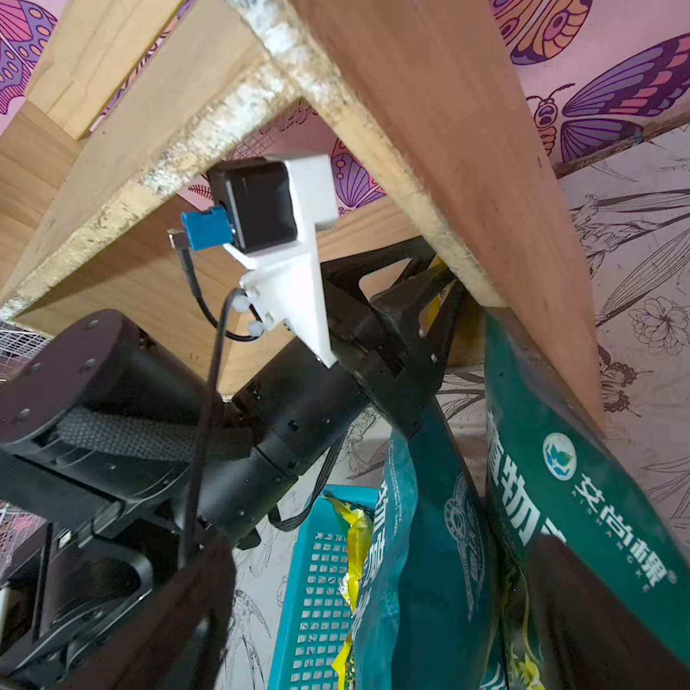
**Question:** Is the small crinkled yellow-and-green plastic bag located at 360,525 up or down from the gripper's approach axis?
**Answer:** down

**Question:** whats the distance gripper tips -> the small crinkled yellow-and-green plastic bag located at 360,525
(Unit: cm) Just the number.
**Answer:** 34.7

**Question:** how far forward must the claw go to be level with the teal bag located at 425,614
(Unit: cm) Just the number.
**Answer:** 4.1

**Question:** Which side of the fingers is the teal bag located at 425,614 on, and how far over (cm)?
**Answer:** right 1.8

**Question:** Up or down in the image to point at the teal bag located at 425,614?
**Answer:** down

